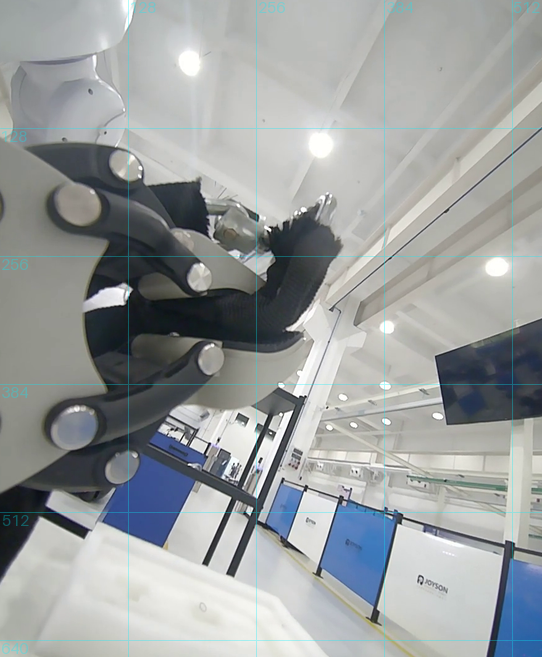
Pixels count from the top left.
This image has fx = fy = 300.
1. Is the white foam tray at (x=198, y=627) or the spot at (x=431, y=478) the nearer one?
The white foam tray at (x=198, y=627).
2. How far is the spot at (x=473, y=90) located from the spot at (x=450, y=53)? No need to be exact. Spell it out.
Thirty-eight centimetres.
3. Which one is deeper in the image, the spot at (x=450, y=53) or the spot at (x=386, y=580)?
The spot at (x=386, y=580).
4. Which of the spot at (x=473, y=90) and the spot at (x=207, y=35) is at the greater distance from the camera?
The spot at (x=207, y=35).
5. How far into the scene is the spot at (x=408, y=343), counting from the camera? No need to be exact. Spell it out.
Four hundred eighty-nine centimetres.
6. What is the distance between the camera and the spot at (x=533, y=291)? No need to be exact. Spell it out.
Three hundred twenty-one centimetres.
